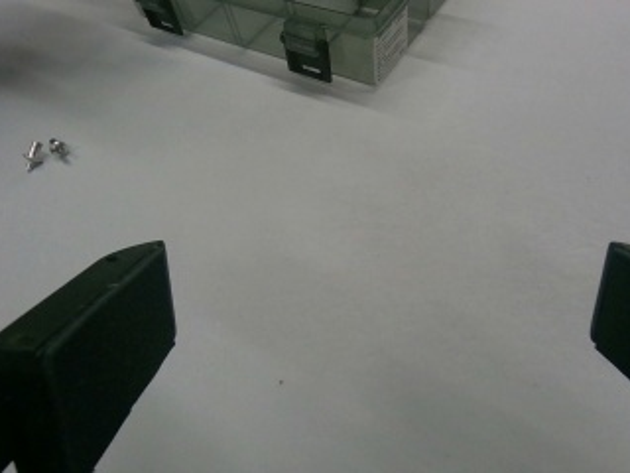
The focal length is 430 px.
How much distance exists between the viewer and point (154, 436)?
161 millimetres

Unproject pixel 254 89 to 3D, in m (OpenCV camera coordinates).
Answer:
(-0.034, -0.085, 0.250)

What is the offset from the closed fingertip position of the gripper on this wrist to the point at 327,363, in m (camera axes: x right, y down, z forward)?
(-0.010, 0.040, 0.052)

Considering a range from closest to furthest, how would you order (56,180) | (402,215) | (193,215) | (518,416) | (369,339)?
(518,416) → (369,339) → (402,215) → (193,215) → (56,180)

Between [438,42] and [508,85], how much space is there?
0.052 metres

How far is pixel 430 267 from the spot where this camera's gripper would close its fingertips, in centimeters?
7.2

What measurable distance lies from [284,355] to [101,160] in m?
0.157

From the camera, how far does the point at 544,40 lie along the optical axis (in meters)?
0.231

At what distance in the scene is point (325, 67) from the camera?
22.6 centimetres

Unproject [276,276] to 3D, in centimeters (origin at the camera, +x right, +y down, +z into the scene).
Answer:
(-1.6, 1.7, 18.6)

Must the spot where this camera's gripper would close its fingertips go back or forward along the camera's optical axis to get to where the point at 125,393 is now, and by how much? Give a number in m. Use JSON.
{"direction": "back", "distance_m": 0.035}

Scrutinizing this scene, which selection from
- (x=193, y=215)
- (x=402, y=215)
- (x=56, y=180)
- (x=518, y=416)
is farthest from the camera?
(x=56, y=180)

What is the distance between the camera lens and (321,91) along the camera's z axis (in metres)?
0.240

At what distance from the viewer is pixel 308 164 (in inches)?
8.45

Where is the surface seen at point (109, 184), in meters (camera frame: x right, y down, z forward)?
(-0.109, -0.028, 0.232)

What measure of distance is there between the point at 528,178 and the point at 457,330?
8.0 centimetres

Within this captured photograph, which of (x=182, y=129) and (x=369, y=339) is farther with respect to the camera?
(x=182, y=129)

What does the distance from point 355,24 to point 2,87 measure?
0.800ft

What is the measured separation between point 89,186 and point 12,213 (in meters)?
0.042

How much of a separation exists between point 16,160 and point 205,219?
0.435ft

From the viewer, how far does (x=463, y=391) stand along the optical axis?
14.9 cm

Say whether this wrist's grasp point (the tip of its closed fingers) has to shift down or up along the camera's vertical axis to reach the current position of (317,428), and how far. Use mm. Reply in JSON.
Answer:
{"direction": "down", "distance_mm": 60}

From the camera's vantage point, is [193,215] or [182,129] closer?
[193,215]

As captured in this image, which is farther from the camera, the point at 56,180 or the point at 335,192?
the point at 56,180

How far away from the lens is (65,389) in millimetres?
62

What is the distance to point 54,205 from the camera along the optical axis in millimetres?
231

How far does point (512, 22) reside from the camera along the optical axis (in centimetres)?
24.2
